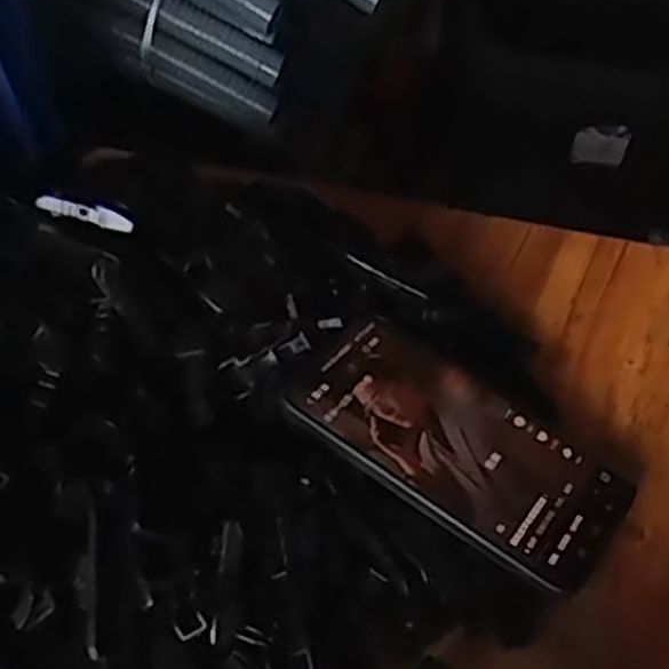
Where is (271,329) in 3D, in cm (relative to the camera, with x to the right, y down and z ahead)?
(-2.7, 0.1, 41.8)

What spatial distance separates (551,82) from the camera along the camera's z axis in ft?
4.295

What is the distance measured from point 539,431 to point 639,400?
7.8cm

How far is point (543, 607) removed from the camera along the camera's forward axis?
346 mm

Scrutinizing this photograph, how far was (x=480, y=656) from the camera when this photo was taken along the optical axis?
0.335 metres

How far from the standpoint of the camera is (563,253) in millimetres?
534

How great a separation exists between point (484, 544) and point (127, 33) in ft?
2.032

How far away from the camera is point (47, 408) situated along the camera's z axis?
1.187 ft

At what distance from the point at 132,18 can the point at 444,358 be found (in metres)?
0.518

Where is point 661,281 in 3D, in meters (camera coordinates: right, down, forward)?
(0.206, -0.032, 0.502)

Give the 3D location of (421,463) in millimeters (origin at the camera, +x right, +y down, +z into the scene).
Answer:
(41, 60, 372)

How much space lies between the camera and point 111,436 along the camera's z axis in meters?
0.359

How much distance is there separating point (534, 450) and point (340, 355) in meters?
0.105

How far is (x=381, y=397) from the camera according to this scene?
1.300ft

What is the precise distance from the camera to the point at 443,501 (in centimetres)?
36.2

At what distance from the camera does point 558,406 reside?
1.400ft
